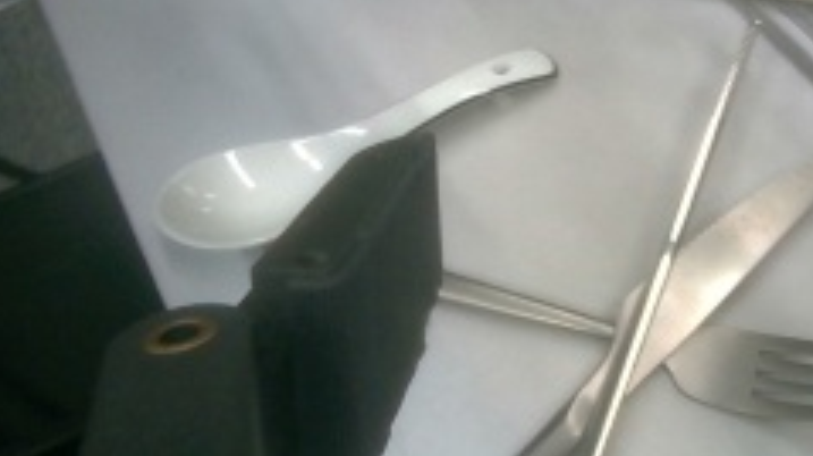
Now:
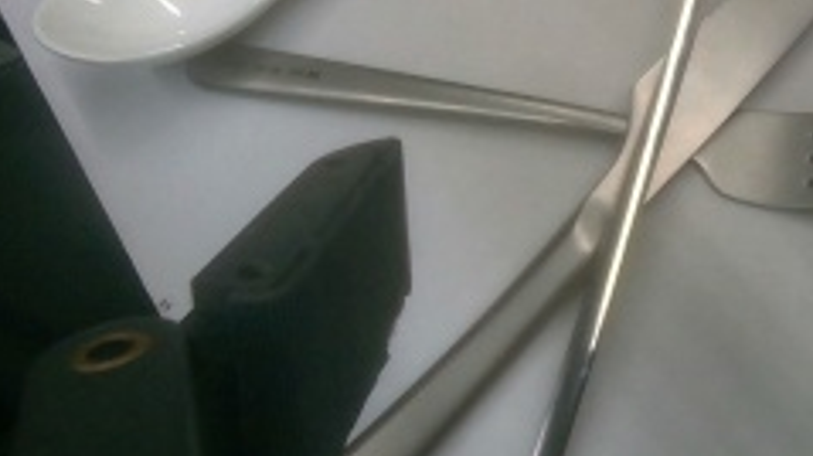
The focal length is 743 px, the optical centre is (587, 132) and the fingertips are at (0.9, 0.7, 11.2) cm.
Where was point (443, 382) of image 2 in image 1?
out of view
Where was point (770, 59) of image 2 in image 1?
[731, 283]
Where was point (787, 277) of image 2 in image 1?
out of view
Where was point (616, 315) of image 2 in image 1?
out of view
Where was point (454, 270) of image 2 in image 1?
[469, 438]
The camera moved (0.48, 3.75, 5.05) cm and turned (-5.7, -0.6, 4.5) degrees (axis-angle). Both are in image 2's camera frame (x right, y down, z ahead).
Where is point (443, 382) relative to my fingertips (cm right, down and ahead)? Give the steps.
In image 1: out of view, so can't triangulate
Depth by eye ≈ 15.2 cm
Right of the camera = (x - centre x) * depth / focal length = (443 - 587) * 15.2 / 743 = -2.9 cm
Down from the camera = (y - centre y) * depth / focal length = (382 - 132) * 15.2 / 743 = 5.1 cm
Offset = (right, down, depth) - fingertips = (-2.9, 5.1, 15.2) - (0.9, 0.7, 11.2) = (-3.8, 4.4, 4.0) cm
Between the fingers? no
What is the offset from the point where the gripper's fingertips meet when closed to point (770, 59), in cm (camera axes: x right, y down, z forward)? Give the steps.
In image 1: (731, 283)
Lens distortion: small
With the camera's turn undone = (731, 283) rotated by (5.7, 0.6, -4.5) degrees = (745, 196)
Shift in y = 196 - 59 = 137 px
Pixels from centre = 196 - 132 = 64 px
Depth = (focal length * move down - pixels from centre * move ahead) / shift = (743 * 3.75 - 64 * 5.05) / 137 = (2786.25 - 323.2) / 137 = 2463.05 / 137 = 18.0 cm
Right of the camera = (x - centre x) * depth / focal length = (770 - 587) * 18.0 / 743 = 4.4 cm
Down from the camera = (y - centre y) * depth / focal length = (59 - 132) * 18.0 / 743 = -1.8 cm
Offset = (right, down, depth) - fingertips = (4.4, -1.8, 18.0) - (0.9, 0.7, 11.2) = (3.5, -2.5, 6.8) cm
Between the fingers? no
